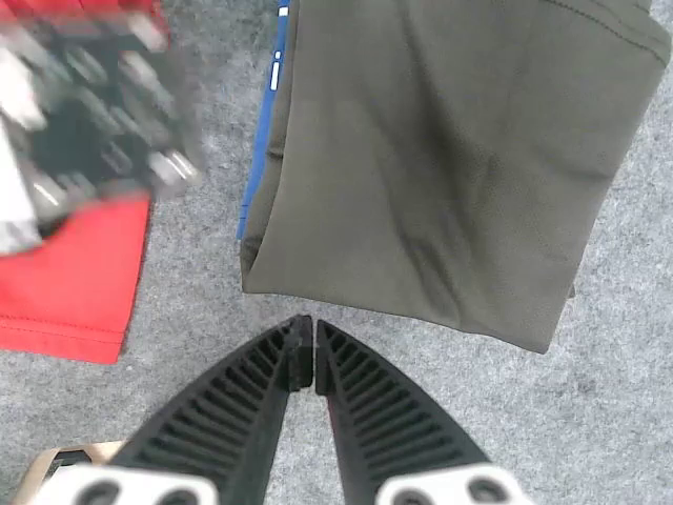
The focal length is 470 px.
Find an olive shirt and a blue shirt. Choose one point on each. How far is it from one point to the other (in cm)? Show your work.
Olive shirt: pixel (453, 159), depth ≈ 20.8 cm
Blue shirt: pixel (263, 146), depth ≈ 22.8 cm
Offset across the image ≈ 8.8 cm
Depth offset = 22.8 - 20.8 = 2.0 cm
Distance = √(offset across the image² + depth offset²) = √(8.8² + 2.0²) = 9.0 cm
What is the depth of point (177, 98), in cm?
11.1
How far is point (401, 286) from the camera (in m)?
0.224
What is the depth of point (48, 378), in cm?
25.4
